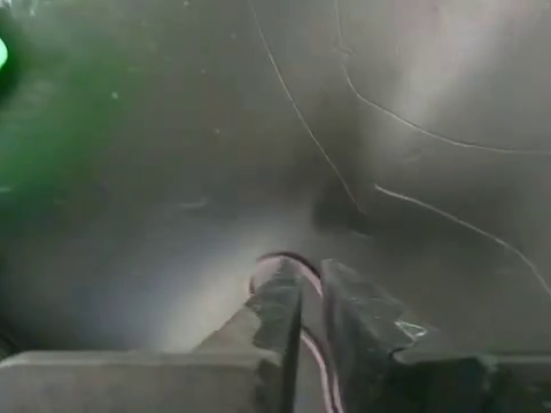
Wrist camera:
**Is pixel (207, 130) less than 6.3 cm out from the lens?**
Nope

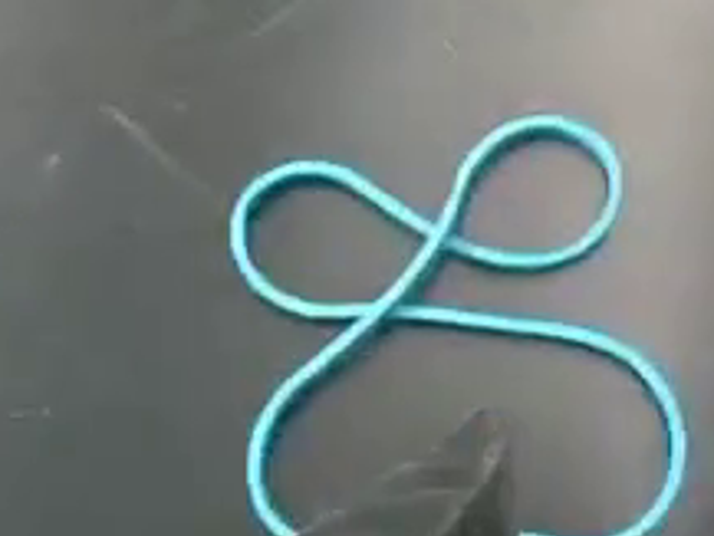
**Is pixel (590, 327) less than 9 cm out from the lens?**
Nope

